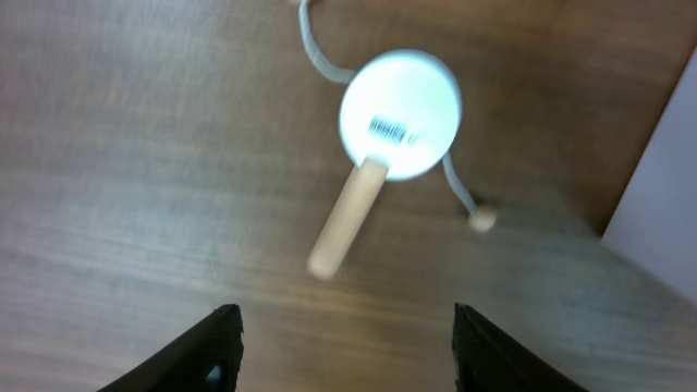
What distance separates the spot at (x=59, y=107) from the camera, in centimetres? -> 14.6 centimetres
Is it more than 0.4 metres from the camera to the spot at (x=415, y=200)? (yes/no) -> No
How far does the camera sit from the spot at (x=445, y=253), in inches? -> 7.1 inches
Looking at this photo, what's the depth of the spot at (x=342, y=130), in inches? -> 5.8 inches
